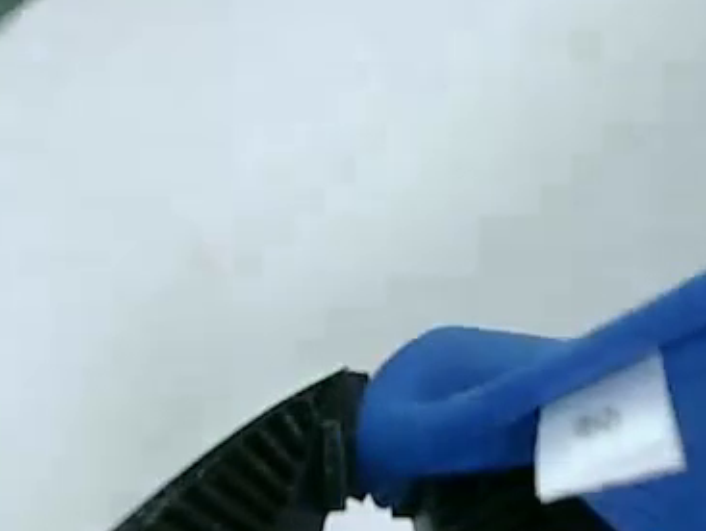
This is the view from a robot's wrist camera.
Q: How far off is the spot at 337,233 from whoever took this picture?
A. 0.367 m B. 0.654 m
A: A.
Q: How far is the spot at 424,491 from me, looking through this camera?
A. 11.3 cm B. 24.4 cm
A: A.
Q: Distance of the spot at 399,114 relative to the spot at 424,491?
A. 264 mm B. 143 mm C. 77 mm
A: A.
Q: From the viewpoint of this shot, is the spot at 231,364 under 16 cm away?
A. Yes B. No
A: B.
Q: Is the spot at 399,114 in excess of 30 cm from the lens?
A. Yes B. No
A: A.
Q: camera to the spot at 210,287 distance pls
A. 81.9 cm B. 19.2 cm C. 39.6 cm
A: C.
